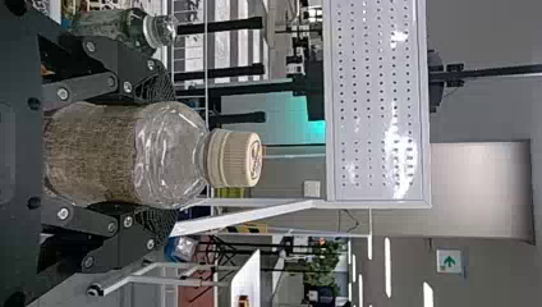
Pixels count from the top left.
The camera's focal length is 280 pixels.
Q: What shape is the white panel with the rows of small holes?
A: It is a flat rectangle.
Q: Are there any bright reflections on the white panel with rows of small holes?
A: Yes, light glares off its surface in a few bright white patches.
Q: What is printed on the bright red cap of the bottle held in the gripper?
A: The cap is cream, not red.
Q: Please tell me the depth of the perforated panel at pixel x=373, y=102 as seen from the camera.
A: 0.53 metres
